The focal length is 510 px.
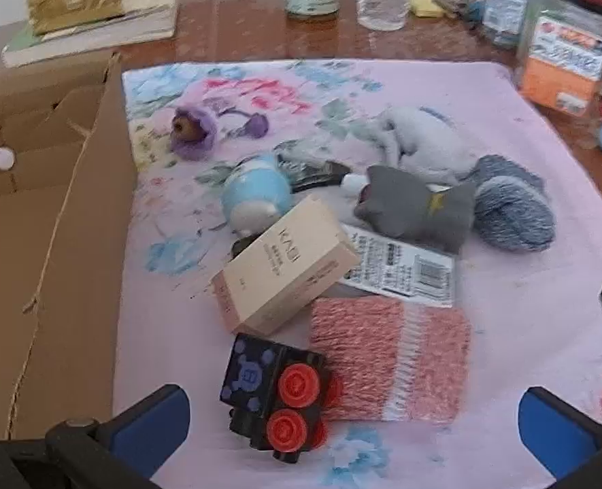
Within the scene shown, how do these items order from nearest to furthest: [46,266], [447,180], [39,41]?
[46,266]
[447,180]
[39,41]

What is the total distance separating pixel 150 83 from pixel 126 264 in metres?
0.254

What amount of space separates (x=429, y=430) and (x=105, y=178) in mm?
221

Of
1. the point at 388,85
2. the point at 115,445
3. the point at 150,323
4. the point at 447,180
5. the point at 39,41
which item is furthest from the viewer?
the point at 39,41

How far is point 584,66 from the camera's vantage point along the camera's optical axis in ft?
1.365

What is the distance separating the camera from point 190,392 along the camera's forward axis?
25.7 centimetres

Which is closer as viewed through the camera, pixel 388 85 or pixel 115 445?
pixel 115 445

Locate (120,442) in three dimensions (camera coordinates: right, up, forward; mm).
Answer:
(-39, -41, 96)

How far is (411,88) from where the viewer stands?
0.487m

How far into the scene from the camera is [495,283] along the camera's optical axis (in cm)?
30.8

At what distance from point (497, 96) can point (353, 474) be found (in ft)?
1.344

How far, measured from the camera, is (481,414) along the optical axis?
24.4cm

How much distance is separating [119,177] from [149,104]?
181mm

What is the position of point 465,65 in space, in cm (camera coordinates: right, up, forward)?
(18.1, 20.4, 52.6)

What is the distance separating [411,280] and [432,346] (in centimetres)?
5.9

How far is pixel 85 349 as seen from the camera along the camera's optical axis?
0.700ft

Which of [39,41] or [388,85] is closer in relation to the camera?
[388,85]

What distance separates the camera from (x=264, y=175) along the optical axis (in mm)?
316

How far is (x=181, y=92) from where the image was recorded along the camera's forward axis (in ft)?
1.577

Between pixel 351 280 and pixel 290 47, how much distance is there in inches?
14.80

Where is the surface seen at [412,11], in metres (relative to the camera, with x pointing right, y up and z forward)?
(0.153, 0.338, 0.666)

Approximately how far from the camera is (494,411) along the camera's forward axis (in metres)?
0.245

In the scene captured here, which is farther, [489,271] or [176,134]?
[176,134]
